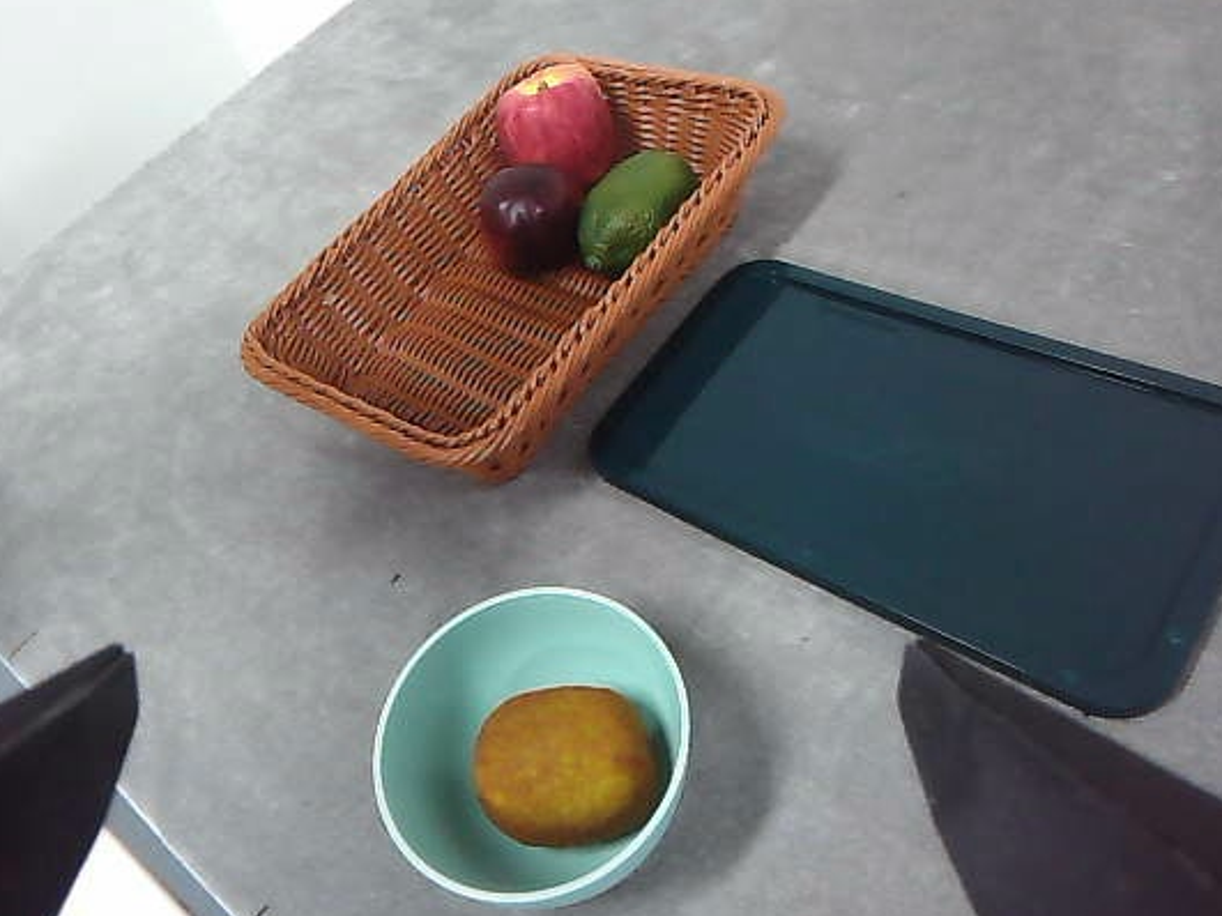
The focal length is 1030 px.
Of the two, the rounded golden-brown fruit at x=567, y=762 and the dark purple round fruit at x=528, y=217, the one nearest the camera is the rounded golden-brown fruit.
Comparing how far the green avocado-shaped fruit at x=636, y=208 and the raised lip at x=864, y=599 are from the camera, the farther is the green avocado-shaped fruit.
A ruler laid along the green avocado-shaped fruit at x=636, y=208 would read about 7.7 centimeters.
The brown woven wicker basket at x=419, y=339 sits 60.7 centimeters from the camera.
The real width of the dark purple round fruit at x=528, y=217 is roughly 5.6 centimeters.
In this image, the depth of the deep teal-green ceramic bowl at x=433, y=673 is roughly 42.7 centimeters.
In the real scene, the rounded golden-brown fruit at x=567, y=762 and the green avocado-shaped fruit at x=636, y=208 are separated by 29.4 centimeters, point to point.
